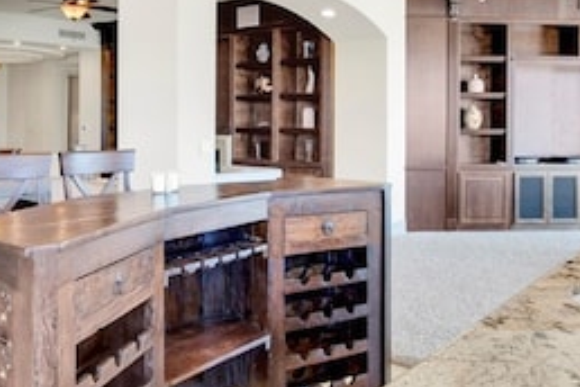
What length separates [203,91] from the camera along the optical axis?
4.41 m

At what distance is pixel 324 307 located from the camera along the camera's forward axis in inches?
112

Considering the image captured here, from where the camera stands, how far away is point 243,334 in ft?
8.54

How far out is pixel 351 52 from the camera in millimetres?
7244

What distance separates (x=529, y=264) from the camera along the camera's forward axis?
6.10 m

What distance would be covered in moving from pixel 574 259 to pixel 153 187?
4.79 ft

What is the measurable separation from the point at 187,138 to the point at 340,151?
11.1ft

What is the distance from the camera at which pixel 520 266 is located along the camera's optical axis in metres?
6.00

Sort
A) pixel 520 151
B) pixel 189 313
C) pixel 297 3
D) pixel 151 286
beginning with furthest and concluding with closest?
pixel 520 151, pixel 297 3, pixel 189 313, pixel 151 286

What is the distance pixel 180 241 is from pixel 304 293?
588 millimetres

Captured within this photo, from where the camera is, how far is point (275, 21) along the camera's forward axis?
767 centimetres

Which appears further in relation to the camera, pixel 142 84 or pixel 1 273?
pixel 142 84

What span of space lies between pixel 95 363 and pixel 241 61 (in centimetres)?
659

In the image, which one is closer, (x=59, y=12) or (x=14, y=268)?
(x=14, y=268)

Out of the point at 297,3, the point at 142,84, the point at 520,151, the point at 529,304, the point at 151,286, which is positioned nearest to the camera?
the point at 529,304

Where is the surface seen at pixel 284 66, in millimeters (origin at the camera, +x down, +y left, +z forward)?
(-1565, 92, 7837)

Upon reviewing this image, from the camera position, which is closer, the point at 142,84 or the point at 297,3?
the point at 142,84

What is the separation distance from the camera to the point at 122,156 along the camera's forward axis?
9.80 ft

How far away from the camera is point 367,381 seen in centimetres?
298

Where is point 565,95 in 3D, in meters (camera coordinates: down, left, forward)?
(-1.23, -3.31, 8.25)

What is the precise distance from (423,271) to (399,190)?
5.84 ft

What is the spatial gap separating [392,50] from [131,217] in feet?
18.5

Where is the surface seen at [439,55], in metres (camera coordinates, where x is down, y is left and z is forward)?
(-1.59, -1.66, 7.43)
